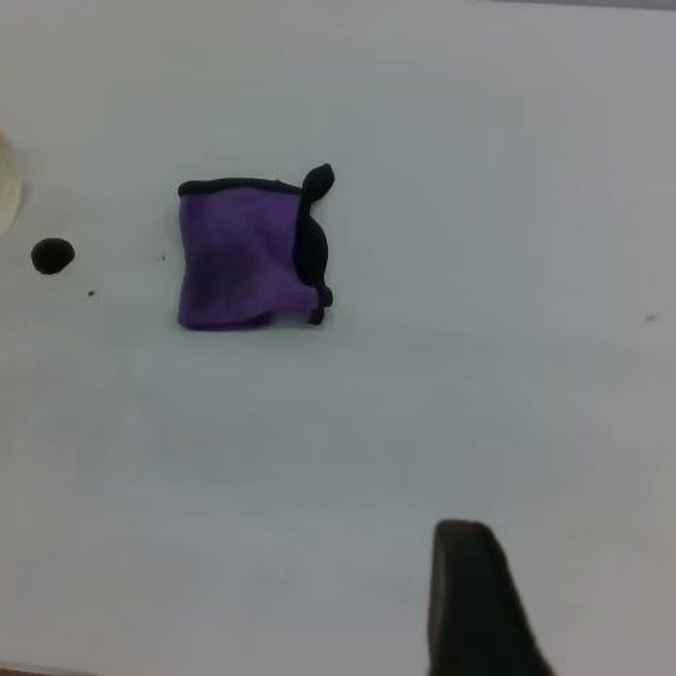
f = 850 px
Tell me the width of the stain at pixel <51, 254> in the real world. In inches, please.

1.1

Tell me the distance from the camera to the stain at pixel <51, 254>. In inches, please.

23.7

